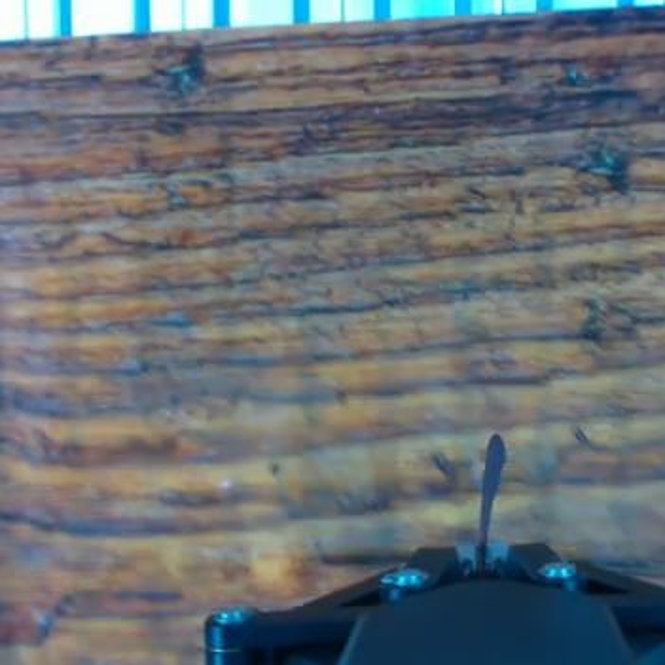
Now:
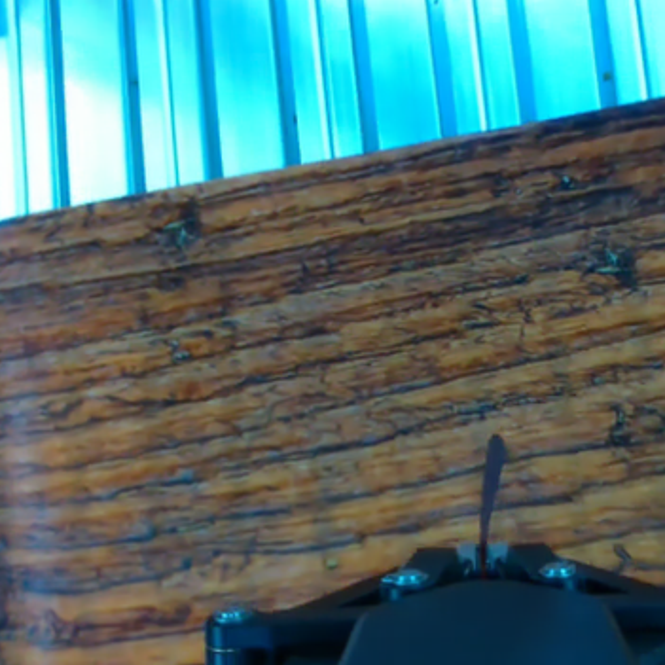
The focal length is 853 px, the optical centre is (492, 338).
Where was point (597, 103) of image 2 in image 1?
[614, 0]
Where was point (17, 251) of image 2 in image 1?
[16, 75]
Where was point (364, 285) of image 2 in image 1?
[364, 156]
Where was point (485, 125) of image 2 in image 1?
[500, 8]
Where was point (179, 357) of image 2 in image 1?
[175, 203]
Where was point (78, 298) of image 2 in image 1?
[77, 131]
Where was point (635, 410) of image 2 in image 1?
[608, 307]
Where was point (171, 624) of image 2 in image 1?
[157, 454]
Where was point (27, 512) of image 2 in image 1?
[19, 335]
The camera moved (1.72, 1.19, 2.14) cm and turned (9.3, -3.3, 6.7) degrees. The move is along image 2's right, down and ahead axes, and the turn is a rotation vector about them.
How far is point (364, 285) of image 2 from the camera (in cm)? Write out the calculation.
In image 1: (364, 156)
Lens distortion: small
With the camera's turn undone = (364, 156) rotated by (-9.3, 3.3, -6.7) degrees = (404, 310)
Shift in x = 404 − 364 = 40 px
Pixels from centre = 404 − 492 = -88 px
Depth = (focal length × move right − pixels from centre × move ahead) / shift = (853 × 1.72 − (-88) × 2.14) / 40 = (1467.16 − (-188.32)) / 40 = 1655.48 / 40 = 41.4 cm
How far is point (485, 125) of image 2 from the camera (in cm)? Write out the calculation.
In image 1: (500, 8)
Lens distortion: small
With the camera's turn undone = (500, 8) rotated by (-9.3, 3.3, -6.7) degrees = (519, 157)
Shift in x = 519 − 485 = 34 px
Pixels from centre = 519 − 492 = 27 px
Depth = (focal length × move right − pixels from centre × move ahead) / shift = (853 × 1.72 − 27 × 2.14) / 34 = (1467.16 − 57.78) / 34 = 1409.38 / 34 = 41.5 cm
